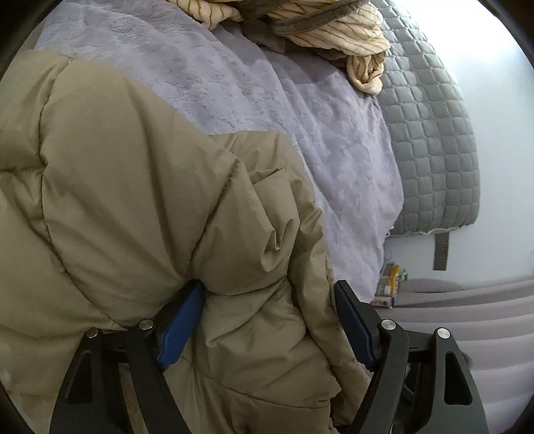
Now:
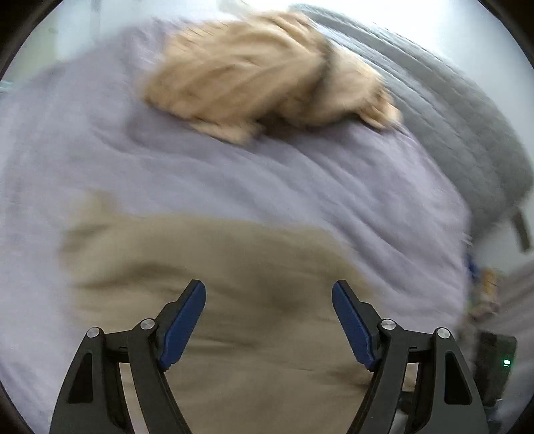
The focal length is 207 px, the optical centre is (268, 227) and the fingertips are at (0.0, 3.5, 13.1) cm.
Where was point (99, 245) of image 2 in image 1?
out of view
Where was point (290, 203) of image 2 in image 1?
[237, 107]
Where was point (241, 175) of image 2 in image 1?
[194, 58]
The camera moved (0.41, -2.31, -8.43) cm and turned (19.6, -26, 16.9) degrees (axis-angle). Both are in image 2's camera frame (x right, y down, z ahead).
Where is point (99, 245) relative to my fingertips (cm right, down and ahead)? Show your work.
Match in image 1: out of view, so can't triangulate
Estimated depth ≈ 20.1 cm
Right of the camera ≈ -21.7 cm
Down from the camera ≈ 2.4 cm
From the fingertips = (right, down, depth) - fingertips = (-21.7, 2.4, 20.1) - (0.0, 3.5, 13.1) = (-21.7, -1.1, 7.0) cm
Would closing now pinch that exact spot? no
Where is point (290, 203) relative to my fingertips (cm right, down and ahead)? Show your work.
Match in image 1: (237, 107)
Lens distortion: too large to triangulate
Estimated depth ≈ 33.4 cm
Right of the camera ≈ 3.7 cm
Down from the camera ≈ -3.9 cm
From the fingertips = (right, down, depth) - fingertips = (3.7, -3.9, 33.4) - (0.0, 3.5, 13.1) = (3.7, -7.4, 20.3) cm
Would closing now pinch that exact spot? no
